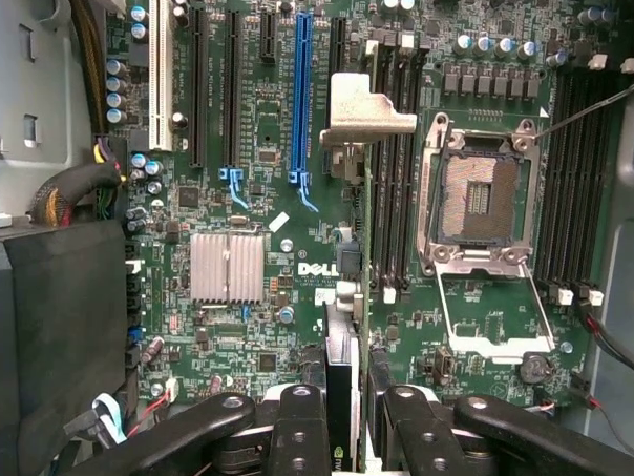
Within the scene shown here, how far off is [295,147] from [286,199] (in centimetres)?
3.2

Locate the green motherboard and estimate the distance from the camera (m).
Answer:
(248, 171), 0.256 m

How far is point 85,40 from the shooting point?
0.735ft

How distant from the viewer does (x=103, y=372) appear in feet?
0.70

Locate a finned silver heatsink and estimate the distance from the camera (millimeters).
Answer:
(228, 267), 258 millimeters

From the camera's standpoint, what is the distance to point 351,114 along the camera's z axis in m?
0.13

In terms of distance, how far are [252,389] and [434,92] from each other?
224mm

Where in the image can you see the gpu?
[344, 298]

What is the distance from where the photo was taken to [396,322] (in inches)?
10.75

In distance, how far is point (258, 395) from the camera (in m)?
0.28

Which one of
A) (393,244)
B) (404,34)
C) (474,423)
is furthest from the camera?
(393,244)

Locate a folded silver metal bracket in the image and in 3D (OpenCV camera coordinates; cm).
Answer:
(362, 118), at (1.4, -3.6, 12.5)

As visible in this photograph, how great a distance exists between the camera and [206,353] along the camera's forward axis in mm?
270

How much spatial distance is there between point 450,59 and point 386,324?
17.2 cm

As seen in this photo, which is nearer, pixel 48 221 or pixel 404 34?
pixel 48 221

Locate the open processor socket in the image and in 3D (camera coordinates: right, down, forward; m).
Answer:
(480,193), at (0.105, -0.028, 0.263)

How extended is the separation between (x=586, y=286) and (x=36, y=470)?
30.8 cm

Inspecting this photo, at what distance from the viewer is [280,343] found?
27.2 cm

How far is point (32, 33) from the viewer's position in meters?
0.19

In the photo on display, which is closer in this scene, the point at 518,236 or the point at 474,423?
the point at 474,423

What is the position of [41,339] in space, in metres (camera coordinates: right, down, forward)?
(-0.107, 0.040, 0.160)

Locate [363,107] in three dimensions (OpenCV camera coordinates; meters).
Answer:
(0.014, -0.040, 0.126)
